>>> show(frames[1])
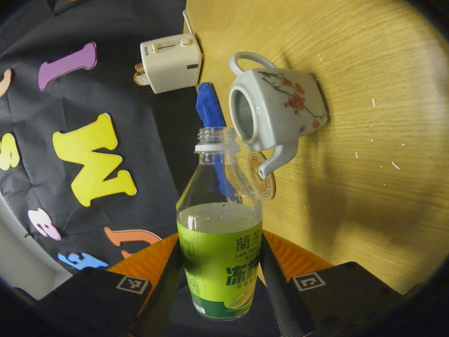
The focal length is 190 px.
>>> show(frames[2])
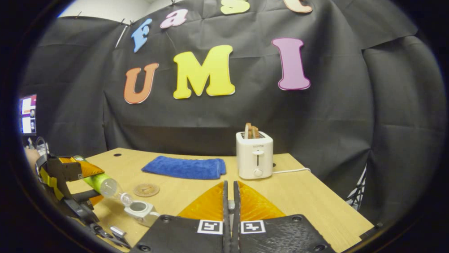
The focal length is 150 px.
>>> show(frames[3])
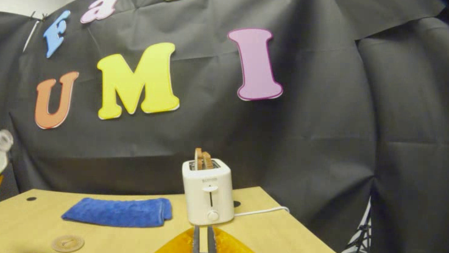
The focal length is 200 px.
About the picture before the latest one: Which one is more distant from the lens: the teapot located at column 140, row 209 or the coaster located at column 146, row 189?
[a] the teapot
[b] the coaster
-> b
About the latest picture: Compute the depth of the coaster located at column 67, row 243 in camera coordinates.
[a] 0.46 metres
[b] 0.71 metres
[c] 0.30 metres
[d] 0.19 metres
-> c
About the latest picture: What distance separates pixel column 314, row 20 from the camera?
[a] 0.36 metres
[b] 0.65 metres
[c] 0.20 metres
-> b
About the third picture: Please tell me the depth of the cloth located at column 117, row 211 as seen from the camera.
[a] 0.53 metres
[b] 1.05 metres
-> a
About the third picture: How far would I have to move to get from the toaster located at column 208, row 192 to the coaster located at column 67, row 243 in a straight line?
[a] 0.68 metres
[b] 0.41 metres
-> b
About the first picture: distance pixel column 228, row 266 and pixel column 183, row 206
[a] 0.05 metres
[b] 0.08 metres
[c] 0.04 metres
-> a
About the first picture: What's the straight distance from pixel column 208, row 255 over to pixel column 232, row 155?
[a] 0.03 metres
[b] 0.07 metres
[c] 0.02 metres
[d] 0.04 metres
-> b
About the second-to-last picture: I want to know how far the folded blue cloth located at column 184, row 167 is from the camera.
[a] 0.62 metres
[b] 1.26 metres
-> a
